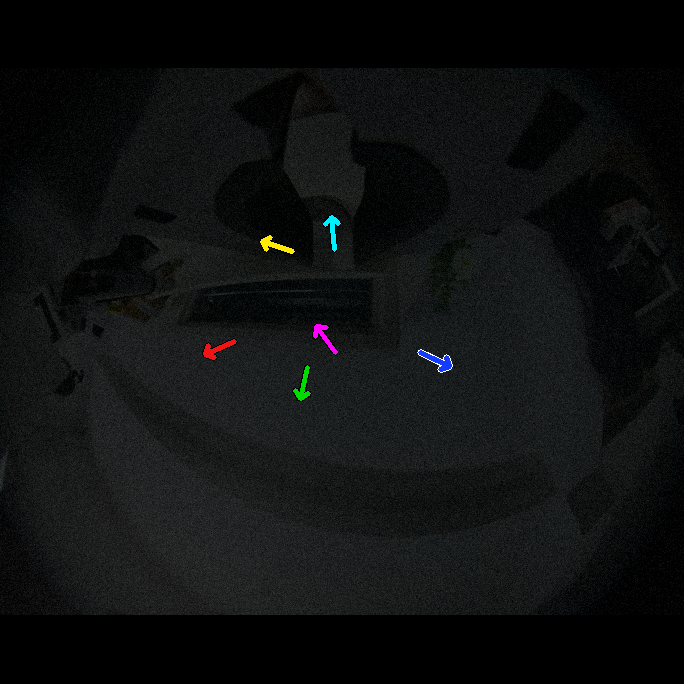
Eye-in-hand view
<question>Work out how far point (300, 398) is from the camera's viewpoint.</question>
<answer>58.3 cm</answer>
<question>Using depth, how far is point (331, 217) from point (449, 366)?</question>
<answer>64.1 cm</answer>
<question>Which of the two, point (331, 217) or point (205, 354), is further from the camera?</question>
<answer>Point (205, 354)</answer>
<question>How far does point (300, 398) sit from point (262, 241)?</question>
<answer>59.7 cm</answer>
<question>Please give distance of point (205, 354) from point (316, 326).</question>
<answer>87.6 cm</answer>
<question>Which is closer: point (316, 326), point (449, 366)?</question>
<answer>Point (316, 326)</answer>
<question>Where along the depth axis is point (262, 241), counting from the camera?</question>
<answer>5.4 cm</answer>
